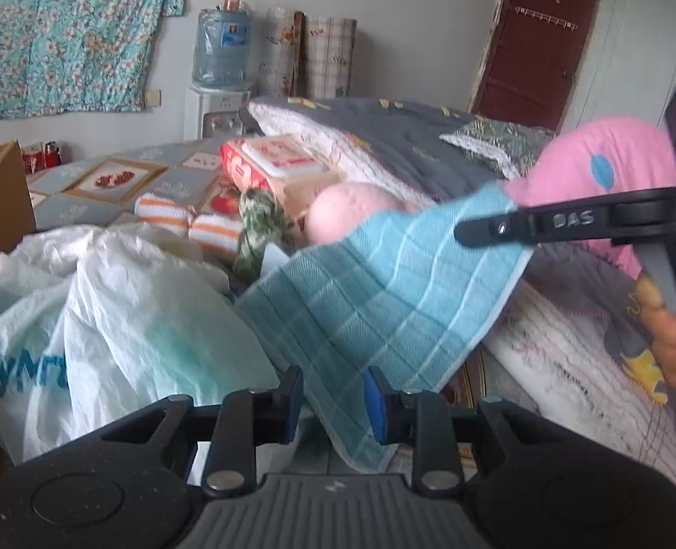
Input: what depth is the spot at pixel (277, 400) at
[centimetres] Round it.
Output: 10cm
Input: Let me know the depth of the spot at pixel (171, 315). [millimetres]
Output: 148mm
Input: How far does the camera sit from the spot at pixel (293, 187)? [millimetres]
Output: 397mm
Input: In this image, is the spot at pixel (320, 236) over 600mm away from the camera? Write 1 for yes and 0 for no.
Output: 0
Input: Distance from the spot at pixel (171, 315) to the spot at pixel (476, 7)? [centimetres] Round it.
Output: 294cm
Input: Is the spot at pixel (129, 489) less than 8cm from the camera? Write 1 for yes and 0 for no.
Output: 1
